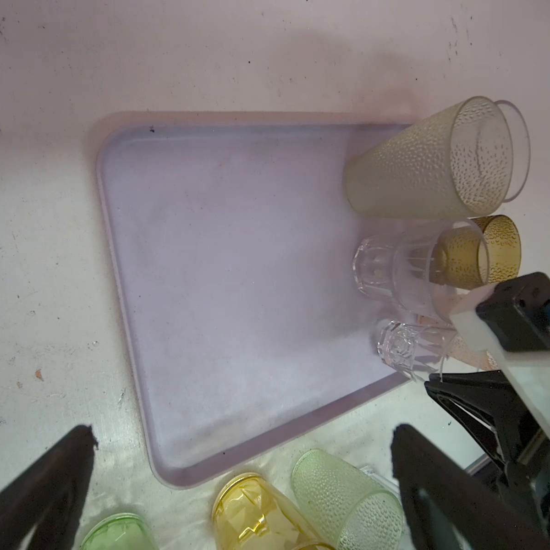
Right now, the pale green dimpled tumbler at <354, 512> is 209 mm from the gripper tips.
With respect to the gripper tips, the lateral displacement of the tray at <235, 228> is 4 mm to the left.
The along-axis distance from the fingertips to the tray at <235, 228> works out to 191 mm.
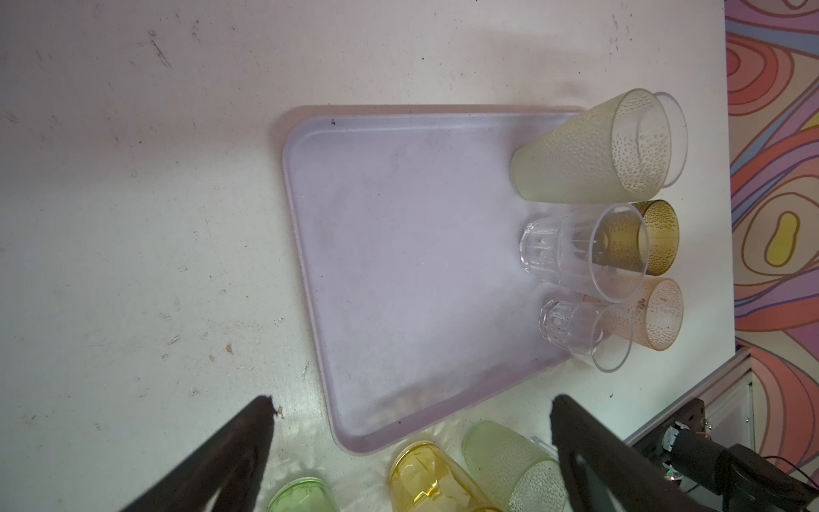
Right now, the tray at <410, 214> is 191 mm from the gripper tips.
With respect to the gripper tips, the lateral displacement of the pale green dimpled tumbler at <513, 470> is 88 mm to the right.
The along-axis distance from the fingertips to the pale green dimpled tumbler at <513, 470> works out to 78 mm.
